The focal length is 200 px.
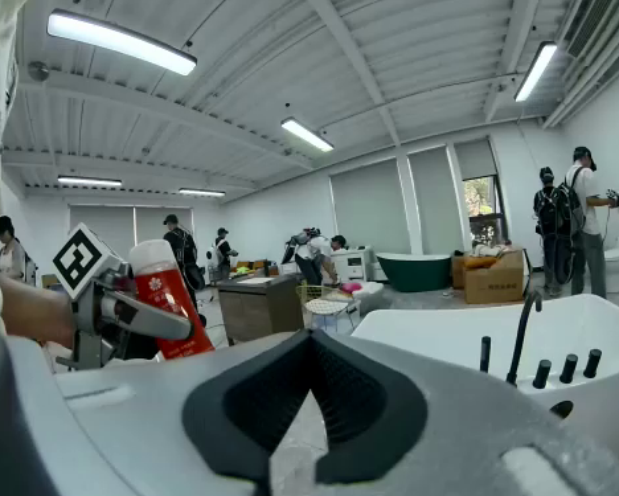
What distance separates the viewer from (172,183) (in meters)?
3.929

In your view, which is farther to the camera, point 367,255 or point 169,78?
point 367,255

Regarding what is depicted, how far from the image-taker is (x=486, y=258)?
1930mm

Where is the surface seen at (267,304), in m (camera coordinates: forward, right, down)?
(1.622, -0.345, 0.474)

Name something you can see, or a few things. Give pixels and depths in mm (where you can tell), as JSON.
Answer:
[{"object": "bottle", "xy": [167, 299]}, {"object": "bathtub", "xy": [415, 328], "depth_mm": 1026}]

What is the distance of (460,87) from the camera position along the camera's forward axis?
1.611 m

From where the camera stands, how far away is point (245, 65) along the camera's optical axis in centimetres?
140.3

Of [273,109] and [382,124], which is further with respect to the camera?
[382,124]

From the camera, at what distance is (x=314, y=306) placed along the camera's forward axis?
5.898 ft

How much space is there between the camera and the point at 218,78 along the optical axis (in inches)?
58.78

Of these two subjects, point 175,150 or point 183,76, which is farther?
point 175,150

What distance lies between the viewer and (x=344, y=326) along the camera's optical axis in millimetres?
2121

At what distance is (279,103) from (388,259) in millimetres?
2700

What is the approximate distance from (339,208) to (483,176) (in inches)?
110.62

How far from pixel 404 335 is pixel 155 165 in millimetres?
4291

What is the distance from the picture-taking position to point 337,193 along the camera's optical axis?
13.443 ft

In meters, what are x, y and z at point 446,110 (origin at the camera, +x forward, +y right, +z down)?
(2.286, 2.079, -2.066)

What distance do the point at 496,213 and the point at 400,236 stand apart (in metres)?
1.814
